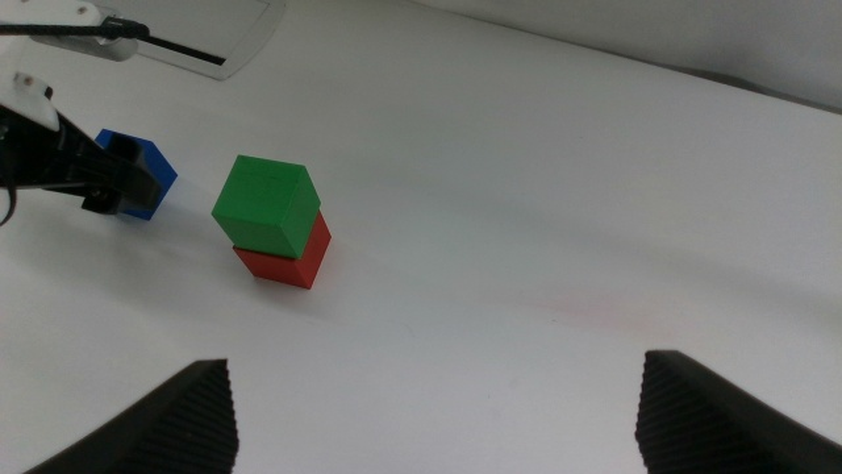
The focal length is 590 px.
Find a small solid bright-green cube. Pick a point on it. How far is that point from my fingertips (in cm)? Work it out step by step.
Where the fingertips would meet: at (448, 400), depth ~ 11.9 cm
Small solid bright-green cube: at (265, 212), depth ~ 40.0 cm
Ahead = object depth - fingertip depth = 40.0 - 11.9 = 28.1 cm
Right of the fingertips ~ -10.6 cm
Down from the fingertips ~ -5.0 cm
Distance = sqrt(ahead**2 + right**2 + down**2) = sqrt(28.1**2 + (-10.6)**2 + (-5.0)**2) = 30.4 cm
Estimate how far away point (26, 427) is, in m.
0.435
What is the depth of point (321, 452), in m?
0.411
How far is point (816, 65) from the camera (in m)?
0.512
